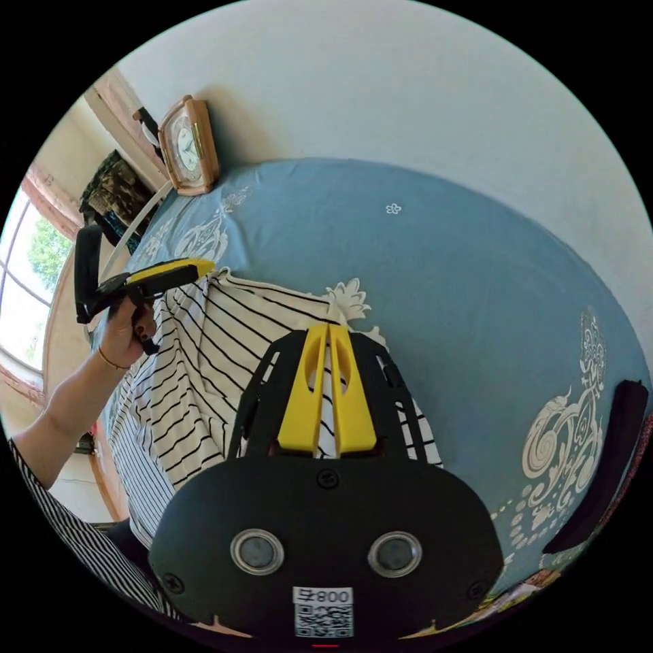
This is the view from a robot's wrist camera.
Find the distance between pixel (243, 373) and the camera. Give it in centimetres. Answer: 24.8 centimeters
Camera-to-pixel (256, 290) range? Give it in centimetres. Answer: 28.4 centimeters
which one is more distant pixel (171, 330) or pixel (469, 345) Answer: pixel (171, 330)
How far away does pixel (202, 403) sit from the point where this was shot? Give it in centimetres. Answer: 24.2 centimeters
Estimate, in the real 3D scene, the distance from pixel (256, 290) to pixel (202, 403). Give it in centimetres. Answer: 19.6 centimeters
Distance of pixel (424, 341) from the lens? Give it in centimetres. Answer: 20.4 centimeters
